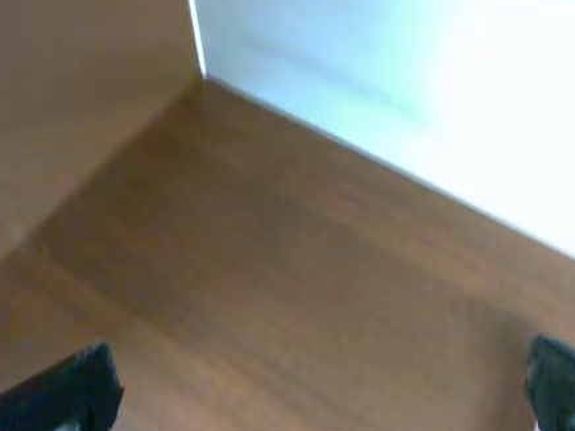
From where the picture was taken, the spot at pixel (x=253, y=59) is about 0.745 meters away.
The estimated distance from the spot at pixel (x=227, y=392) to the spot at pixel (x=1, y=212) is 0.390 meters.
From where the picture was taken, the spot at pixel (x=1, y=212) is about 0.616 meters away.
